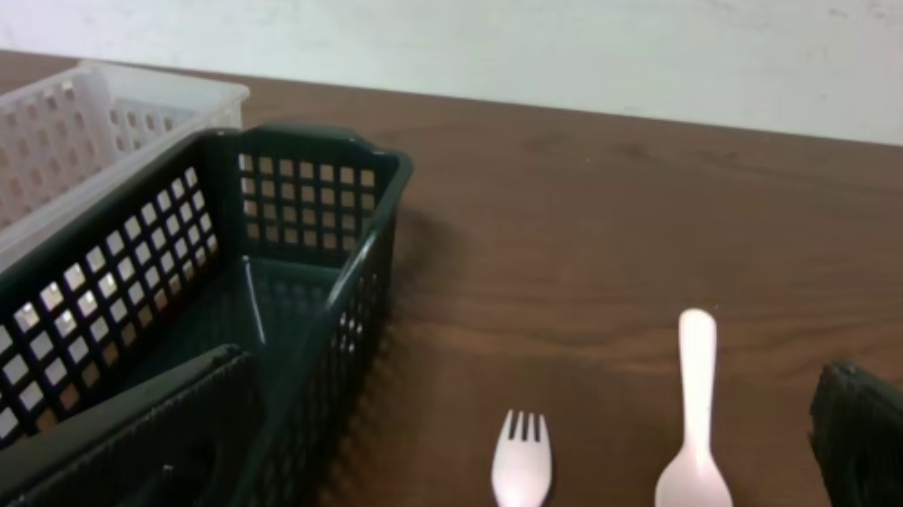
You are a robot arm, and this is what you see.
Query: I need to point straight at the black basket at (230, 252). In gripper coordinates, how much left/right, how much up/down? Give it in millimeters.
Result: Move the gripper 184 millimetres left and 112 millimetres down.
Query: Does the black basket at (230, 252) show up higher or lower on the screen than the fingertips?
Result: In the image, the black basket at (230, 252) appears higher than the fingertips.
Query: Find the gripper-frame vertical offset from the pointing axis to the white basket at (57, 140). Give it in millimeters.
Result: Go 53 millimetres down.
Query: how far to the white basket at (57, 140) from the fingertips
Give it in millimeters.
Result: 403 millimetres in a straight line.
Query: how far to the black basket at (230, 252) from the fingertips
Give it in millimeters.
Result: 316 millimetres in a straight line.
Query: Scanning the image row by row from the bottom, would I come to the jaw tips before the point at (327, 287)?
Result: Yes.
